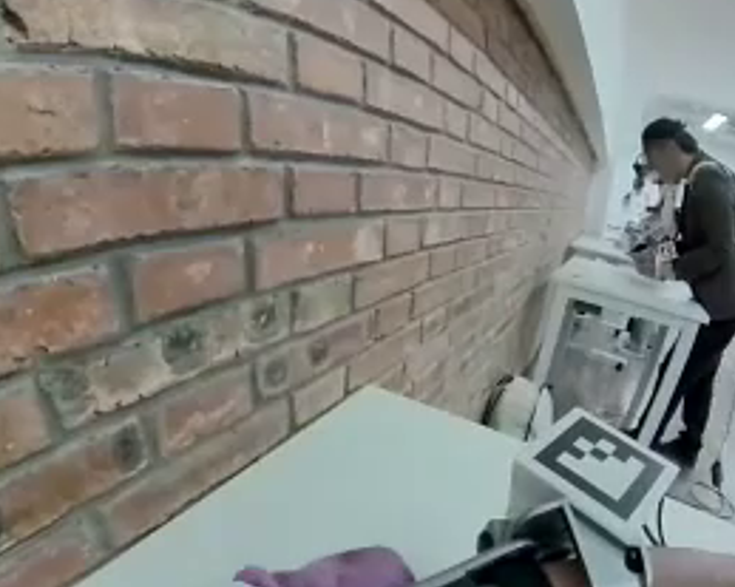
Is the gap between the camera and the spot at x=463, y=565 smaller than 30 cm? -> yes
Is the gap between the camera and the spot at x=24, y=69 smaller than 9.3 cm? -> no
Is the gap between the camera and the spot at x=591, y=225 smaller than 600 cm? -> yes
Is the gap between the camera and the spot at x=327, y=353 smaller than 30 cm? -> no
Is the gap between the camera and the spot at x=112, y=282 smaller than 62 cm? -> yes
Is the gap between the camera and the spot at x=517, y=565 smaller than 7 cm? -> no
